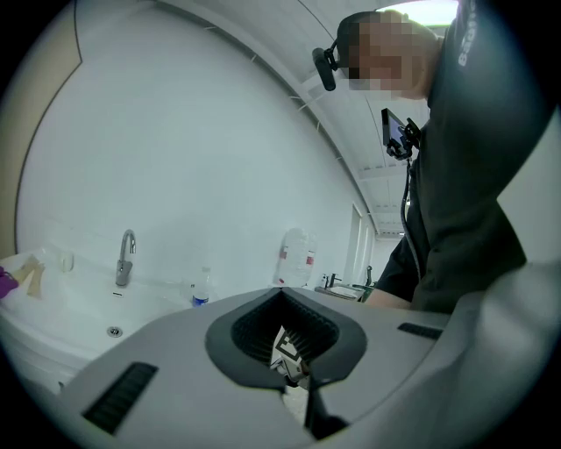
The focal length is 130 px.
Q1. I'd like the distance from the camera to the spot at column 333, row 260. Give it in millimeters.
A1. I'd say 1820 millimeters.

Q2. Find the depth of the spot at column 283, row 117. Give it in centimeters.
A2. Maybe 107.4 centimeters.

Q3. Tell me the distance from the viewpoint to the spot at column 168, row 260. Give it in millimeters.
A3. 531 millimeters or so.

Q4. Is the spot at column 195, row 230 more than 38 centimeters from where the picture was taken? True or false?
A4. true

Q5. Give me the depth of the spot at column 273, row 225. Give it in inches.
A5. 40.1 inches or so.

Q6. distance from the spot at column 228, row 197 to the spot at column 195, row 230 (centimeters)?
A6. Around 26.8 centimeters.

